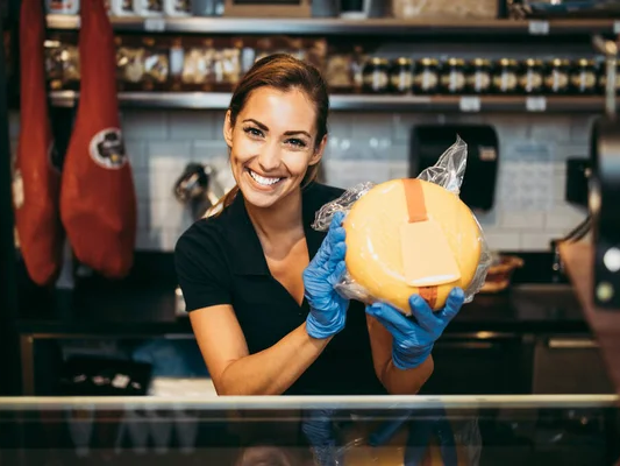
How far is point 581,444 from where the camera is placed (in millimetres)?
1085

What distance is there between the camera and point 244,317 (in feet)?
5.57

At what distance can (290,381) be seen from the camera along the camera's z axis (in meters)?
1.43

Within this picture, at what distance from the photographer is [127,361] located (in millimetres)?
3057

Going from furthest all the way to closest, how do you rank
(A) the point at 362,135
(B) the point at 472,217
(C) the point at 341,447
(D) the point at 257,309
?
(A) the point at 362,135 > (D) the point at 257,309 > (B) the point at 472,217 > (C) the point at 341,447

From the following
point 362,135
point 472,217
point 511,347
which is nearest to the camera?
point 472,217

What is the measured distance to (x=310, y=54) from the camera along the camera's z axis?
3189mm

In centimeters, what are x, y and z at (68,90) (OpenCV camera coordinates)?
(-99, -58, 313)

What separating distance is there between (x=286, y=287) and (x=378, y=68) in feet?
5.59

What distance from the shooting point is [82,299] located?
317 cm

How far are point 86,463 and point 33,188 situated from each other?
2139mm

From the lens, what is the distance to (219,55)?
3.17m

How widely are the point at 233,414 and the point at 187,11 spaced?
2.40 metres

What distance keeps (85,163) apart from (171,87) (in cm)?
49

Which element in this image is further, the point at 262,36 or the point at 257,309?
the point at 262,36

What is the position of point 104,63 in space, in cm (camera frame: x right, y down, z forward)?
(-80, -65, 297)

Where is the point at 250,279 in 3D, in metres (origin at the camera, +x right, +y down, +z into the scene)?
(-0.13, 0.10, 1.69)

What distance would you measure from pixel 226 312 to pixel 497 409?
648 mm

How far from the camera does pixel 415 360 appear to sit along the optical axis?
4.70ft

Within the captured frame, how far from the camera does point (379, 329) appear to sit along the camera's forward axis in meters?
1.61

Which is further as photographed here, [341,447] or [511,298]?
[511,298]

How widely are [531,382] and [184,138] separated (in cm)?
185

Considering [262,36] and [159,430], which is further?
[262,36]
